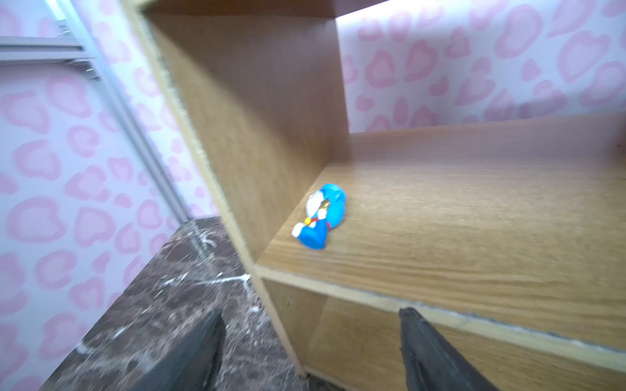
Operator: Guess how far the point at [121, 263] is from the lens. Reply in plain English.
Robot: 47 centimeters.
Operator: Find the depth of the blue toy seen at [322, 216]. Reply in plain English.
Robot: The blue toy seen at [322, 216] sits about 15 centimeters away.
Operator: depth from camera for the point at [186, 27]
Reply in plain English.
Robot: About 11 centimeters.
